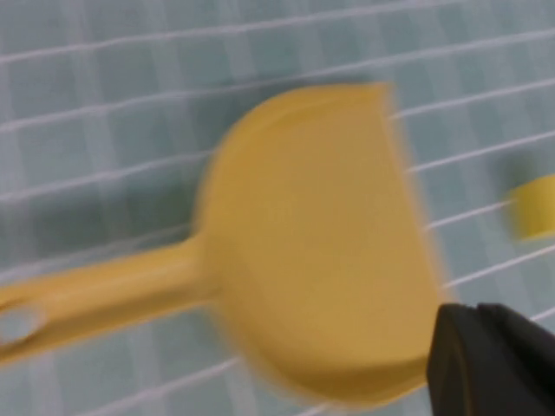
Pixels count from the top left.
Question: Say the depth of the block @ (533,207). In meters, please.
Answer: 0.350

Question: The dustpan @ (321,243) or the spot at (481,23), which one's closer?
Answer: dustpan @ (321,243)

Question: Report the depth value at the spot at (415,150). In meters, please.
Answer: 0.368

Question: Does the spot at (22,85) lie farther from the camera than the spot at (447,261)? Return a boolean.
Answer: False

Question: Depth reading at the spot at (273,191)? In meters, please.
Answer: 0.331

Question: Depth check: which is nearer the camera, the spot at (499,256) or the spot at (540,45)?
Answer: spot at (499,256)

Question: Measure how far the dustpan @ (321,243) and the block @ (533,207) are from each other. In meters, please.
Answer: 0.145

Question: Tell me the distance between the spot at (447,261) and the spot at (273,191). In meters, please.
Answer: 0.127

